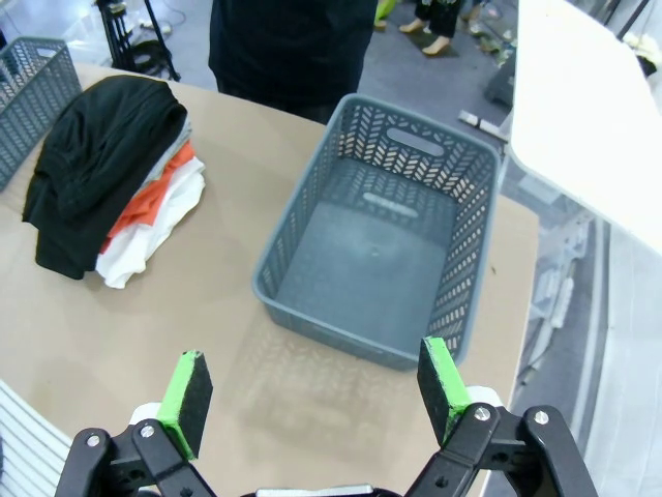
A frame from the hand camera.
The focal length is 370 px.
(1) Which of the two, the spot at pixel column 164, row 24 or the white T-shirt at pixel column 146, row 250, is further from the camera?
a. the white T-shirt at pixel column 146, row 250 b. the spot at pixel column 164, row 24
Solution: b
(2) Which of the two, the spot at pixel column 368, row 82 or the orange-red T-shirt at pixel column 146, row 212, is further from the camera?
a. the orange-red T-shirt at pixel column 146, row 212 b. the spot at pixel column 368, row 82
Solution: b
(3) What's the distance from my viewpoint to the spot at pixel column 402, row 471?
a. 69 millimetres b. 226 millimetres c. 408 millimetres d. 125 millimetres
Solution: c
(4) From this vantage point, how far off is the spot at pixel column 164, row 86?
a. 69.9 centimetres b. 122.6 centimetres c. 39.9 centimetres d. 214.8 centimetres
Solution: c
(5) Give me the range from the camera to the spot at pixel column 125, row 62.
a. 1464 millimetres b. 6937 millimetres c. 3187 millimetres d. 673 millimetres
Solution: a
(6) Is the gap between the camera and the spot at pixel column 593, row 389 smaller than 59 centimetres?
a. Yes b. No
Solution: b
